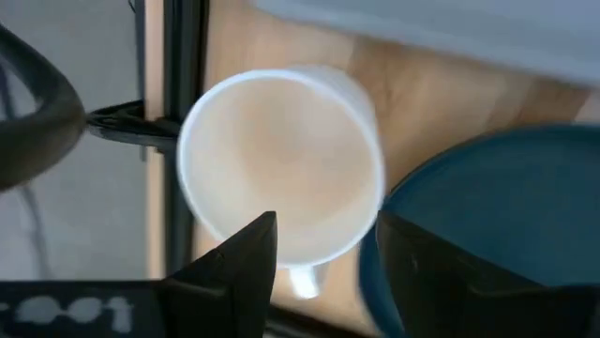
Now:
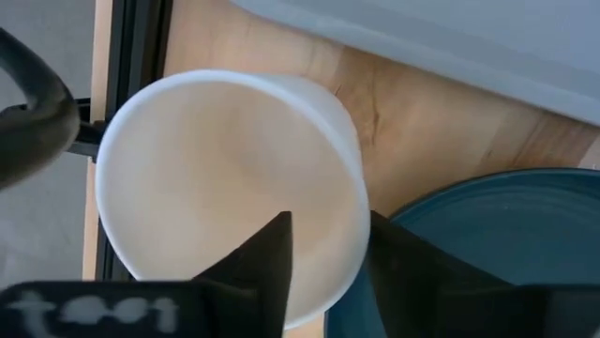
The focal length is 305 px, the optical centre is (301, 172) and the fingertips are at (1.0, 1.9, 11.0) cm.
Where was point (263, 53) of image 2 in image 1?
[287, 47]
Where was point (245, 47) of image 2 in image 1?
[272, 44]
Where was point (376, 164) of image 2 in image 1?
[391, 134]
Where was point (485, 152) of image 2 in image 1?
[488, 113]
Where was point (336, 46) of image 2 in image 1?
[349, 36]
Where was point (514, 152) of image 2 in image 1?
[515, 111]
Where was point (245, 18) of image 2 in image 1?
[269, 19]
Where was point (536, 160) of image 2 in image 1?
[536, 117]
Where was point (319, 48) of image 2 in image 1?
[334, 39]
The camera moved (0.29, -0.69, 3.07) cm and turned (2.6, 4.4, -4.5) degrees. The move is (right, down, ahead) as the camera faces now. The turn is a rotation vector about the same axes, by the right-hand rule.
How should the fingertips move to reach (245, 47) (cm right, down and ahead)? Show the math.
In image 1: (272, 44)
Lens distortion: small
Without the rotation = (272, 44) rotated by (-2.6, -4.4, 4.5) degrees = (258, 56)
Disparity in x = 258 - 245 = 13 px
Pixels from centre = 258 - 301 = -43 px
Depth = (focal length * move right - pixels from centre * move ahead) / disparity = (305 * 0.29 - (-43) * 3.07) / 13 = (88.45 - (-132.01)) / 13 = 220.46 / 13 = 17.0 cm
Right of the camera = (x - centre x) * depth / focal length = (245 - 301) * 17.0 / 305 = -3.1 cm
Down from the camera = (y - centre y) * depth / focal length = (47 - 172) * 17.0 / 305 = -7.0 cm
From the fingertips = (right, down, depth) - fingertips = (-3.1, -7.0, 17.0) - (1.0, 1.9, 11.0) = (-4.1, -8.9, 6.0) cm
Between the fingers? no
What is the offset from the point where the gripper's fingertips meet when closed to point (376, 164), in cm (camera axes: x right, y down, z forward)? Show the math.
In image 1: (391, 134)
Lens distortion: small
Without the rotation = (391, 134) rotated by (-2.6, -4.4, 4.5) degrees = (368, 155)
Disparity in y = 155 - 164 = -9 px, too small to triangulate
Depth ≈ 16.9 cm
Right of the camera = (x - centre x) * depth / focal length = (376 - 301) * 16.9 / 305 = 4.2 cm
Down from the camera = (y - centre y) * depth / focal length = (164 - 172) * 16.9 / 305 = -0.4 cm
From the fingertips = (right, down, depth) - fingertips = (4.2, -0.4, 16.9) - (1.0, 1.9, 11.0) = (3.2, -2.3, 5.9) cm
Between the fingers? no
